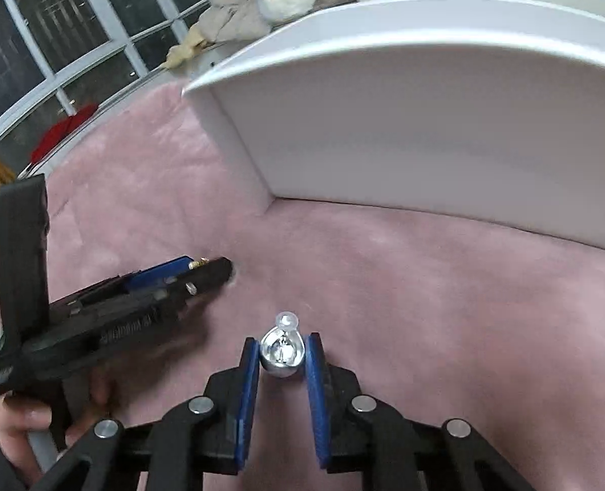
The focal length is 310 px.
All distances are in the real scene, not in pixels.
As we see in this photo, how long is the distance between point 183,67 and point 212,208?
1931 mm

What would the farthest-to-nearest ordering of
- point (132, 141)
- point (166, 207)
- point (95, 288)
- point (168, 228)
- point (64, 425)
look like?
point (132, 141), point (166, 207), point (168, 228), point (95, 288), point (64, 425)

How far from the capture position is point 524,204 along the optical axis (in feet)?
0.393

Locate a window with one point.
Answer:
(55, 45)

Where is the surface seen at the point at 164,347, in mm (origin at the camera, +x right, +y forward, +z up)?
(-82, 166, -61)

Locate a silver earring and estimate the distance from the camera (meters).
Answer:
(282, 351), 0.115 meters

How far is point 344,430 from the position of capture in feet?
0.228

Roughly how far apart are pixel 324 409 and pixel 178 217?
227 mm

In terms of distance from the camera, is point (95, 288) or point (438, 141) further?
point (95, 288)

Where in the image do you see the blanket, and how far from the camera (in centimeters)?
(461, 334), 11.3 centimeters

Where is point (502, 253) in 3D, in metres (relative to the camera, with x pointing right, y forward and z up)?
(0.095, 0.125, -0.002)

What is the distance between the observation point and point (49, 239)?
0.326m

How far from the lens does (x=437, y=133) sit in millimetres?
118

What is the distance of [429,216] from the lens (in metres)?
0.158

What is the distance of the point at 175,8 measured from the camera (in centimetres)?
196.7

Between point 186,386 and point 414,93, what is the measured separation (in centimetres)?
17.6

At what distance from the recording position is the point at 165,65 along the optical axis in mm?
1634

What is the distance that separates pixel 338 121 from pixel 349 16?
6.57 inches

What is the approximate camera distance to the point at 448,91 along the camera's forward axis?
0.324 ft

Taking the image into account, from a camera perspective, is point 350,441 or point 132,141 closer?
point 350,441
